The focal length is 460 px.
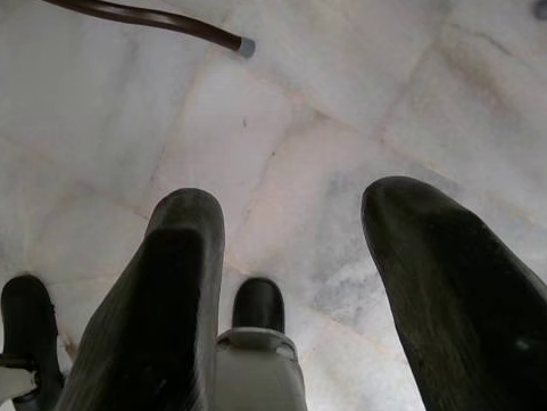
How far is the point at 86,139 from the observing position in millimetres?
654

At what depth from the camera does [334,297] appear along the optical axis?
649mm

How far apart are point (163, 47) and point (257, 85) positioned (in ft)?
0.497

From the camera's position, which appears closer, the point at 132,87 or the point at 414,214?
the point at 414,214

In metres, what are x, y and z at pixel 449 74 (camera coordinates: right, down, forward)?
(0.250, -0.187, 0.666)

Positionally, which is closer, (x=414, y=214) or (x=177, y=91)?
(x=414, y=214)

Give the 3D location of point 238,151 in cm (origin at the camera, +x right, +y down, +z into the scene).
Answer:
(-5.1, -7.7, 65.7)

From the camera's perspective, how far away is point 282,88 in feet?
2.165

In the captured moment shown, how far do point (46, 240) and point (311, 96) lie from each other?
1.431 feet

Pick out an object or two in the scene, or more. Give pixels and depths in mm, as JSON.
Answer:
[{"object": "pale tiled floor", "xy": [354, 63], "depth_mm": 663}]

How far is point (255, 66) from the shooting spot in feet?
2.166

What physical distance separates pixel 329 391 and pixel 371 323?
0.352 feet

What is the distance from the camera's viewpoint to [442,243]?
73mm

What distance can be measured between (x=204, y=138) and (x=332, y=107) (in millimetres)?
189

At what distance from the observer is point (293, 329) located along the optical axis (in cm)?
64.7

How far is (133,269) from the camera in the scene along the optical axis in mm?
71

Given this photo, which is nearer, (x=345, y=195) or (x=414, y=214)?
(x=414, y=214)

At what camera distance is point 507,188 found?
66.4cm
